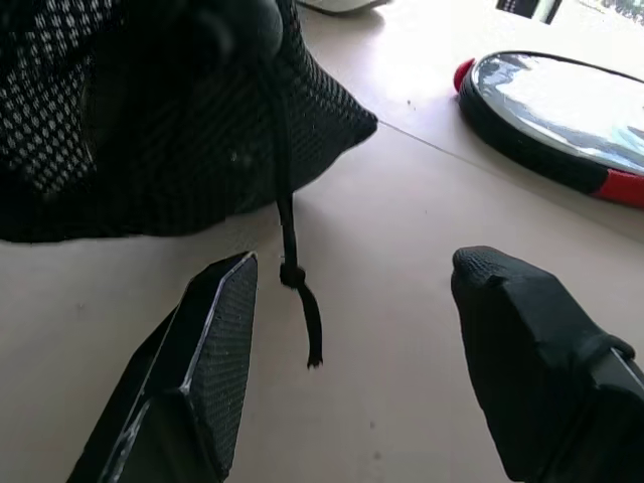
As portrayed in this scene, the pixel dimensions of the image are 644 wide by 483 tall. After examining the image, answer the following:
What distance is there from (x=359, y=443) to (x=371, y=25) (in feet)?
1.277

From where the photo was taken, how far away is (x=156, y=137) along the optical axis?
3.79 inches

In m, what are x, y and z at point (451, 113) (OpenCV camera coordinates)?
(0.097, -0.092, 0.287)

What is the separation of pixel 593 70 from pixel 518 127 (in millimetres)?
151

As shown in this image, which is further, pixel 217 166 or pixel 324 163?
pixel 324 163

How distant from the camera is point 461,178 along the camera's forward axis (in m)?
0.229

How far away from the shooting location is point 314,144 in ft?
0.479

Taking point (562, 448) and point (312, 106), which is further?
point (312, 106)

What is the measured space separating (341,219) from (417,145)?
9.4cm

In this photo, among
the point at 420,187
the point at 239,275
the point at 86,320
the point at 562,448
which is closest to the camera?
the point at 562,448

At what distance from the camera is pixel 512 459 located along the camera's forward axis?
0.222ft

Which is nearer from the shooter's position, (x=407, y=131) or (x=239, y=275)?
(x=239, y=275)

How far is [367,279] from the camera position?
15.9cm

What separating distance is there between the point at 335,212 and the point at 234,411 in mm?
124

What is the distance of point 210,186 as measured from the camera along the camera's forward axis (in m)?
0.110

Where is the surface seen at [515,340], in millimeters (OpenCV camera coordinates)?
(33, 16, 65)

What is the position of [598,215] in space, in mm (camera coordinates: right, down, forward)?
(162, -14, 227)

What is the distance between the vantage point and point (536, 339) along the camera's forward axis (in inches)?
2.36

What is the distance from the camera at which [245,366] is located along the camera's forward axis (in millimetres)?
86

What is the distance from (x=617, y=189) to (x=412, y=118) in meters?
0.129

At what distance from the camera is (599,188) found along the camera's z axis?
234mm

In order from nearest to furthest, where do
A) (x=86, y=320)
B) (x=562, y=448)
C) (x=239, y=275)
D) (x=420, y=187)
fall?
(x=562, y=448) → (x=239, y=275) → (x=86, y=320) → (x=420, y=187)

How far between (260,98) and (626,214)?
0.779 ft
